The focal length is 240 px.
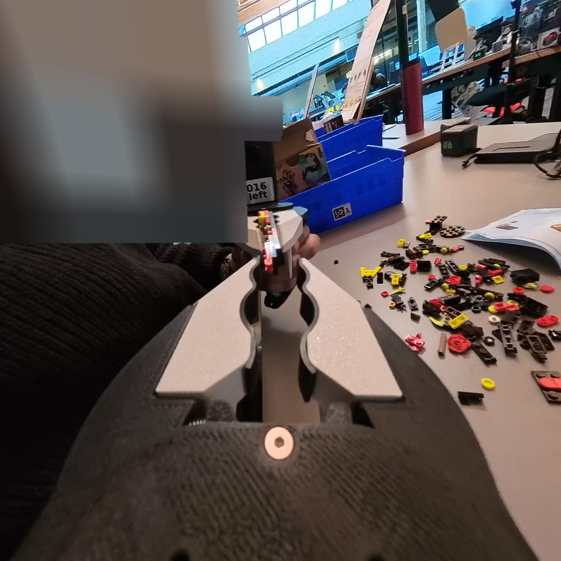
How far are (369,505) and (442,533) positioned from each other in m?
0.01

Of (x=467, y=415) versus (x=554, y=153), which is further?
(x=554, y=153)

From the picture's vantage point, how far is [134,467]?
0.05 meters

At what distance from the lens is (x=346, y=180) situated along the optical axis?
1.568 feet

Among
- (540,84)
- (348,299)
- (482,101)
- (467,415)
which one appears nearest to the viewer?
(348,299)

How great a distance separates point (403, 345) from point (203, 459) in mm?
66

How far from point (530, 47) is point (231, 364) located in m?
2.58

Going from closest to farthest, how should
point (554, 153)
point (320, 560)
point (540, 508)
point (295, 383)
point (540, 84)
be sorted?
point (320, 560) → point (540, 508) → point (295, 383) → point (554, 153) → point (540, 84)

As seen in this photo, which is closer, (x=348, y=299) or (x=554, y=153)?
(x=348, y=299)

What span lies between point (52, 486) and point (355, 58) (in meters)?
1.71

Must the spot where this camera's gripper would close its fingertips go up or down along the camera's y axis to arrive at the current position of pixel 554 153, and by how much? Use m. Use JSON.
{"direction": "up", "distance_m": 0.210}

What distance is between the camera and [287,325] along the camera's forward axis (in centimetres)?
33.9

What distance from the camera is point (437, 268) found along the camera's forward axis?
0.32 m

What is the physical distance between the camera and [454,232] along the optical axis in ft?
1.19

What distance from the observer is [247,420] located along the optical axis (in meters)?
0.24

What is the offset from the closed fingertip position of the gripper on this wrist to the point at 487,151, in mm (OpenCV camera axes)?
(452, -267, 362)

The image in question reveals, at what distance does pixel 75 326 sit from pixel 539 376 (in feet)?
1.11

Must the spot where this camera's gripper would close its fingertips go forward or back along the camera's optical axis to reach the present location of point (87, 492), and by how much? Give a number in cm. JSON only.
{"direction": "back", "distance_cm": 10.7}

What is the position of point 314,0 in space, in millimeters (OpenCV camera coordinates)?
(705, -5757, 4833)

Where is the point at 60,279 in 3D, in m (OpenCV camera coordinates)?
(-0.147, -0.001, 0.157)

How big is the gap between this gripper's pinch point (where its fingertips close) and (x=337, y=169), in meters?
0.60

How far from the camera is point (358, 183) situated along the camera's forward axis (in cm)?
48.4

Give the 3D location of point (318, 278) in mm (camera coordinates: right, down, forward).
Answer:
(18, -1, 112)

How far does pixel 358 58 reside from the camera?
1.17 meters

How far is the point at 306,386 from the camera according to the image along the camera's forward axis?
0.08m

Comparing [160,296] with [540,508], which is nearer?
[540,508]

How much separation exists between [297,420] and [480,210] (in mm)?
431
